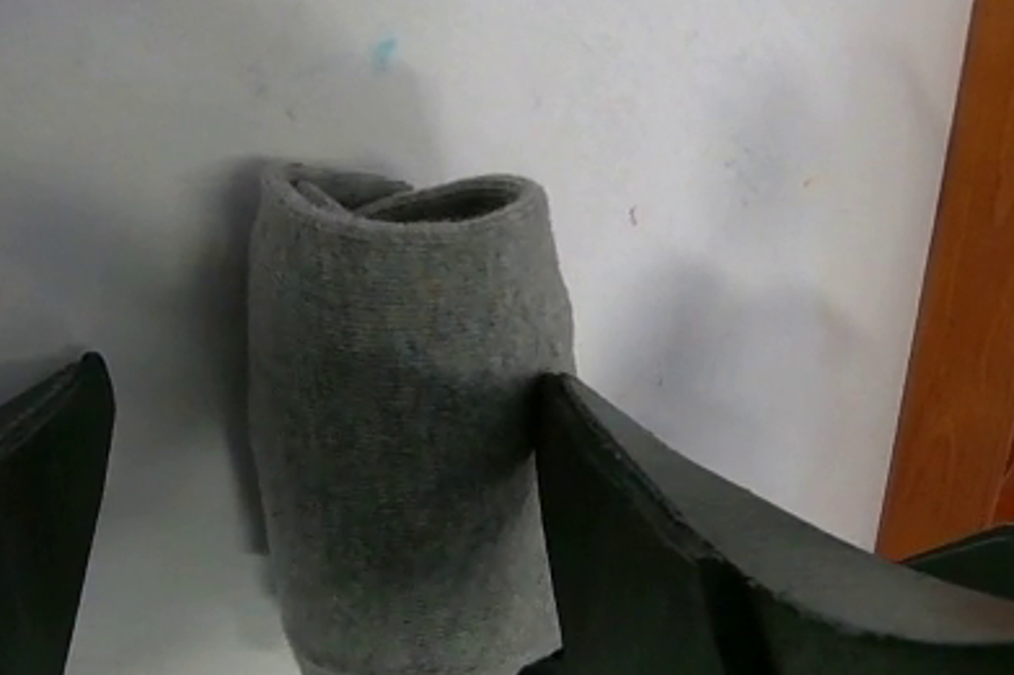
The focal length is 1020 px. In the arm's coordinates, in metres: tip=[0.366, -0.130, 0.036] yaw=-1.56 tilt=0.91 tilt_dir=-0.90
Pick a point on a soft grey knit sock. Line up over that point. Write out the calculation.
Soft grey knit sock: at (407, 309)
Going straight down, the gripper lands at: (320, 390)
Gap right in the picture: about 0.010 m
Gap up in the picture: about 0.013 m
Picture right, in the arm's axes = (cos(yaw), sin(yaw)) = (cos(-1.56), sin(-1.56)) = (0.011, -1.000)
Picture up, in the arm's axes = (-sin(yaw), cos(yaw)) = (1.000, 0.011)
Move = gap right * picture right + gap up * picture up = 0.010 * (0.011, -1.000) + 0.013 * (1.000, 0.011) = (0.013, -0.010) m
Goal = tip + move = (0.366, -0.130) + (0.013, -0.010) = (0.379, -0.140) m
Distance to move = sqrt(0.013^2 + (-0.010)^2) = 0.016 m
Lined up to begin with (within 0.02 m)? 0.016 < 0.02, so yes
